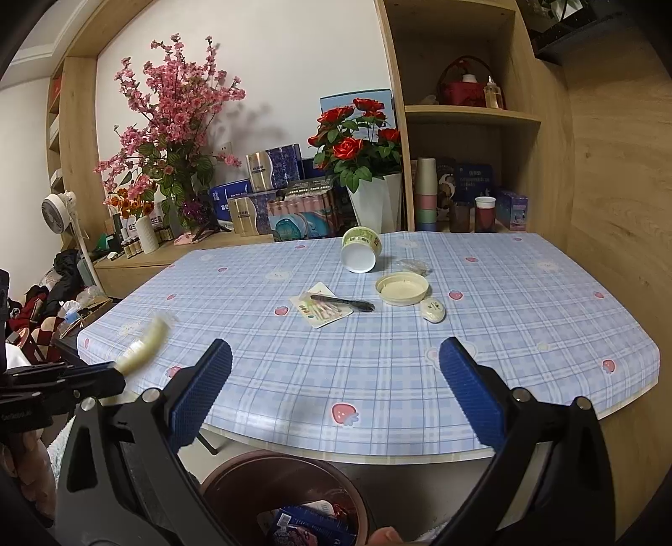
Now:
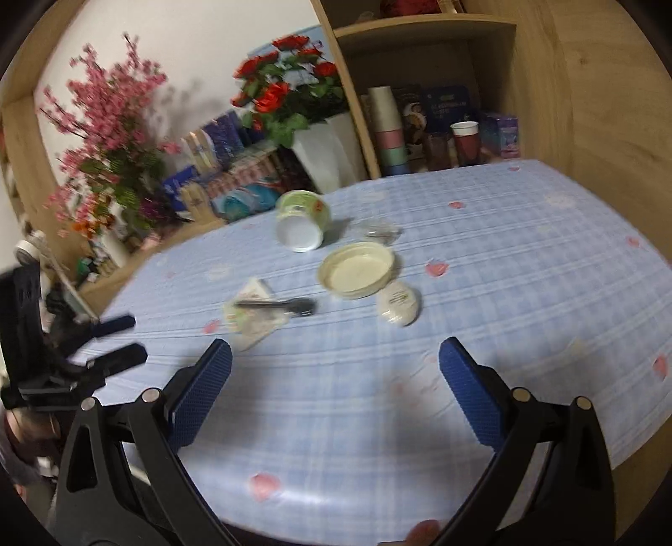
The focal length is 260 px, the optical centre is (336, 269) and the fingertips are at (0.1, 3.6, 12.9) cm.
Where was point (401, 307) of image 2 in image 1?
[435, 310]
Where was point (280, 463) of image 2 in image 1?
[354, 395]
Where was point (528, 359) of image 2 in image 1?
[512, 347]
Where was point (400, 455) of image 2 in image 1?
[438, 388]
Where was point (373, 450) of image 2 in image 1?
[420, 386]
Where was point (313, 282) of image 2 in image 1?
[367, 293]
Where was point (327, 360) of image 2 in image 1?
[385, 337]
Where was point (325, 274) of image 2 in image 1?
[380, 288]
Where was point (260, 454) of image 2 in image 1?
[337, 391]
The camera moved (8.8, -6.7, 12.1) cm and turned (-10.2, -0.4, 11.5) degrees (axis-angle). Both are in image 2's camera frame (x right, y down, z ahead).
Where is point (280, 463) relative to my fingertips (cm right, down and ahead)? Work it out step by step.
Same point in image 1: (354, 395)
Lens distortion: too large to triangulate
Depth by eye ≈ 15.6 cm
Right of the camera ≈ -4.4 cm
Down from the camera ≈ 15.0 cm
From the fingertips = (right, down, depth) - fingertips = (-4.4, 15.0, 15.6) - (0.1, 3.6, 12.9) = (-4.5, 11.4, 2.7) cm
If I closed now, would that point be between the fingertips? no
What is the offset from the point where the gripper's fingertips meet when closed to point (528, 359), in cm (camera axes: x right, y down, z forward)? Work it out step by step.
Same point in image 1: (512, 347)
Lens distortion: too large to triangulate
Depth by eye ≈ 15.7 cm
Right of the camera ≈ 15.5 cm
Down from the camera ≈ 7.3 cm
From the fingertips = (right, down, depth) - fingertips = (15.5, 7.3, 15.7) - (0.1, 3.6, 12.9) = (15.4, 3.7, 2.8) cm
If I closed now, would that point be between the fingertips? no
